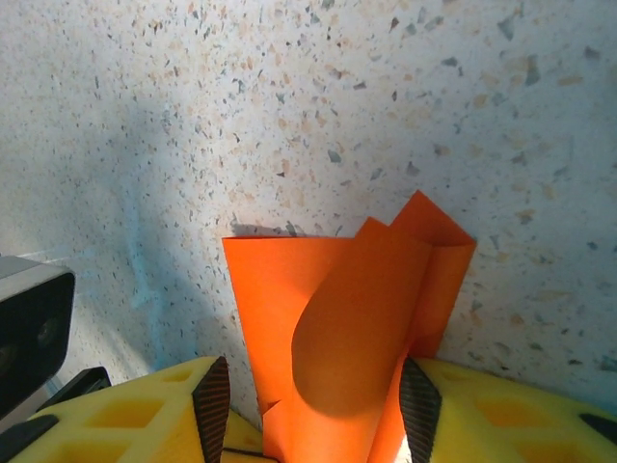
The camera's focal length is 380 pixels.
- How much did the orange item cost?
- Can't tell from the photo.
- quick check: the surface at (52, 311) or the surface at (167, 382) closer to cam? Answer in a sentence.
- Between the surface at (52, 311) and the surface at (167, 382), the one closer to the camera is the surface at (167, 382).
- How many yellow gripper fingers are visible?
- There are two yellow gripper fingers.
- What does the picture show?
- A gripper with yellow fingers is around a folded, curled piece of orange paper on a pale speckled surface.
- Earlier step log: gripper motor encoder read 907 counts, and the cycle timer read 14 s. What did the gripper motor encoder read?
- The gripper motor encoder read 907 counts.
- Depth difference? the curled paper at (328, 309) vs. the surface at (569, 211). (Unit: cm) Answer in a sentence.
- The curled paper at (328, 309) is more remote from the camera than the surface at (569, 211) by 3.6 cm.
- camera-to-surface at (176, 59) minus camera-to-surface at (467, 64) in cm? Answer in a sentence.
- The surface at (176, 59) sits deeper in the scene than the surface at (467, 64), by 6.1 cm.
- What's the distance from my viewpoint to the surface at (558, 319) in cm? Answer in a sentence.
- Along the camera's viewing axis, the surface at (558, 319) is 6.9 cm out.
